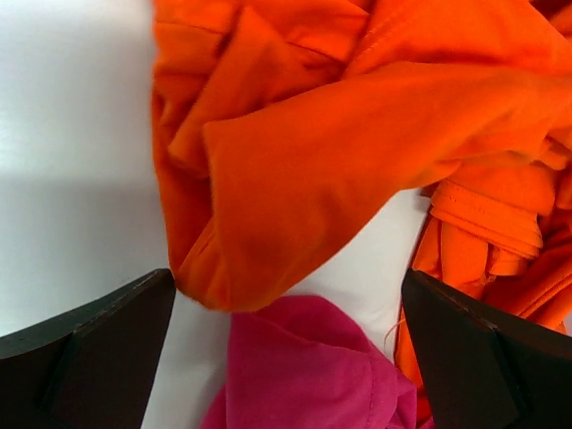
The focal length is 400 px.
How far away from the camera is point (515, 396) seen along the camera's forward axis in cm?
7.1

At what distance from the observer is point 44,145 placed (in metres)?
0.141

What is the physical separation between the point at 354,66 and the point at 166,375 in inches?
6.30

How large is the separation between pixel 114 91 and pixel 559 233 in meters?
0.260

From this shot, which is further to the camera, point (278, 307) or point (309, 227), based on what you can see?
point (278, 307)

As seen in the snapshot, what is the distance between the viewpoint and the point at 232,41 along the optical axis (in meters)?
0.138

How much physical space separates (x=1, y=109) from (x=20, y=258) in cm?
5.3

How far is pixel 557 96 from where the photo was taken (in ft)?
0.516

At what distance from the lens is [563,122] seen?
0.566 feet

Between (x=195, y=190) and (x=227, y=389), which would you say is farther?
(x=227, y=389)

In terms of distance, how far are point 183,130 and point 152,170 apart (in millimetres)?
33

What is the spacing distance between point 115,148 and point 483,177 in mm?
191

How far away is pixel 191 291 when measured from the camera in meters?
0.140

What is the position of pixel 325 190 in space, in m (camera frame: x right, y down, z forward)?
(0.012, -0.007, 0.124)

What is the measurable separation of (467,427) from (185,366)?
13.7cm

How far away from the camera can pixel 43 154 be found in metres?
0.141

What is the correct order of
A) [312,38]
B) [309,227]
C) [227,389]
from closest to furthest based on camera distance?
[309,227] → [312,38] → [227,389]

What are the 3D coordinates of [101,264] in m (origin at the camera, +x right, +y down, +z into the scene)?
(-0.075, 0.020, 0.159)

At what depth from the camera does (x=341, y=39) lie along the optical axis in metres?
0.153

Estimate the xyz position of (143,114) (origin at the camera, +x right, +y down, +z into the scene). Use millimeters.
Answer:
(-57, -40, 157)

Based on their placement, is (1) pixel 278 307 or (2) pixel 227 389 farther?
(1) pixel 278 307

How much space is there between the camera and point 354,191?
0.126 meters

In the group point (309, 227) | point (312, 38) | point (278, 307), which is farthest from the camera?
point (278, 307)
